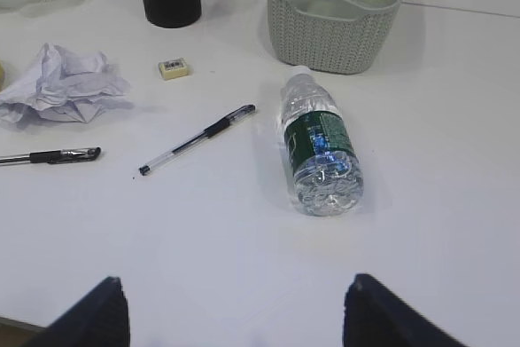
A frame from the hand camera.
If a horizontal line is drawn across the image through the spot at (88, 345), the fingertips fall above it.
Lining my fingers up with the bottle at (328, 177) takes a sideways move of 8 centimeters right.
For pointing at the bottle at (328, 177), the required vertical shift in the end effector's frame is down.
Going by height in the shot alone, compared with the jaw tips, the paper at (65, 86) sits higher.
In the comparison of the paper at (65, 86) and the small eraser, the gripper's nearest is the paper.
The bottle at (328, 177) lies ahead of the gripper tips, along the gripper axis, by 23 centimeters.
